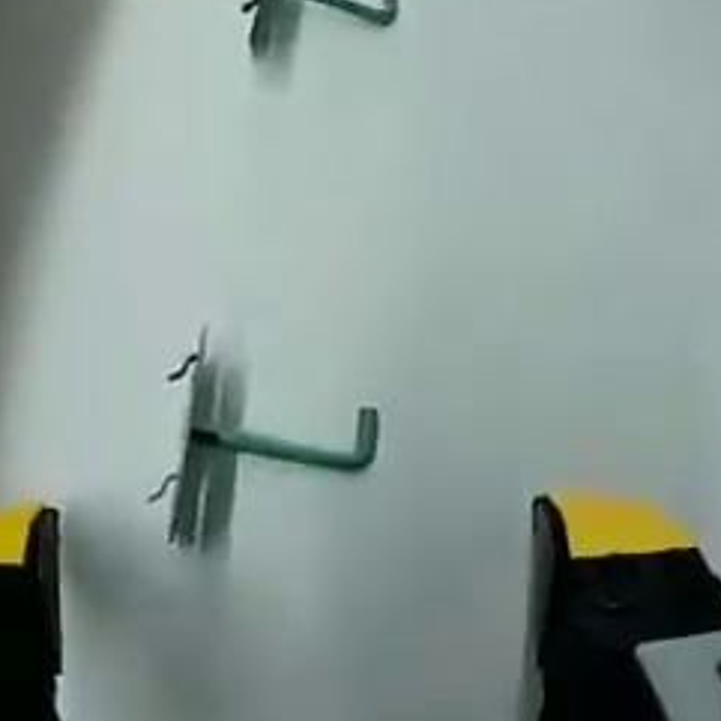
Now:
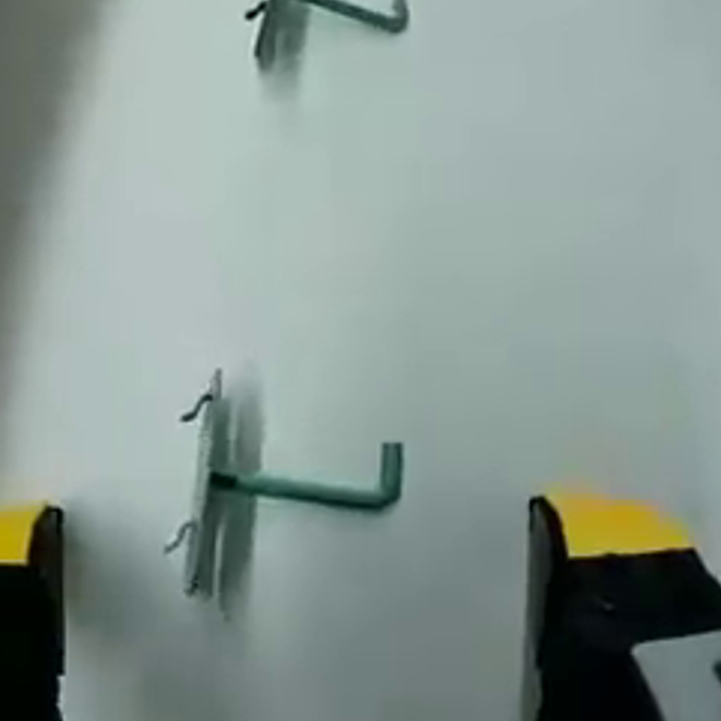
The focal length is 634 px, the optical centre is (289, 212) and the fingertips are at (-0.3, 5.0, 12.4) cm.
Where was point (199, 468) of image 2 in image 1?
[183, 423]
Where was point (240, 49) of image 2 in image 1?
[236, 39]
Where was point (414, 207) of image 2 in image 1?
[399, 192]
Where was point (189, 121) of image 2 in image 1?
[186, 108]
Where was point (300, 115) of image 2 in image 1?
[292, 104]
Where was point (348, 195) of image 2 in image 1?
[335, 179]
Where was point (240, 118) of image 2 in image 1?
[234, 106]
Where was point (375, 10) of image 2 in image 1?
[366, 4]
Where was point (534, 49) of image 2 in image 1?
[524, 43]
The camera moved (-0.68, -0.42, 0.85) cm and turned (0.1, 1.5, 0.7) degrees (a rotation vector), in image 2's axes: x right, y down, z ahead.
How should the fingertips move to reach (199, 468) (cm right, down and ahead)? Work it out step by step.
In image 1: (183, 423)
Lens distortion: too large to triangulate
Depth by eye: about 11.7 cm
Right of the camera: about -1.8 cm
Down from the camera: about 5.1 cm
From the fingertips = (right, down, depth) - fingertips = (-1.8, 5.1, 11.7) - (-0.3, 5.0, 12.4) = (-1.5, 0.1, -0.7) cm
If I closed now, would that point be between the fingertips? yes
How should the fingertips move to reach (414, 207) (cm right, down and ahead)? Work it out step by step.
In image 1: (399, 192)
Lens distortion: small
With the camera's turn undone = (399, 192) rotated by (-0.1, -1.5, -0.7) degrees = (382, 192)
Disparity in x = 382 - 414 = -32 px
Pixels from centre = 382 - 289 = 93 px
Depth = (focal length * move right - pixels from centre * move ahead) / disparity = (634 * (-0.68) - 93 * 0.85) / (-32) = (-431.12 - 79.05) / (-32) = -510.17 / (-32) = 15.9 cm
Right of the camera = (x - centre x) * depth / focal length = (414 - 289) * 15.9 / 634 = 3.1 cm
Down from the camera = (y - centre y) * depth / focal length = (207 - 212) * 15.9 / 634 = -0.1 cm
From the fingertips = (right, down, depth) - fingertips = (3.1, -0.1, 15.9) - (-0.3, 5.0, 12.4) = (3.4, -5.1, 3.5) cm
If I closed now, would that point be between the fingertips? no
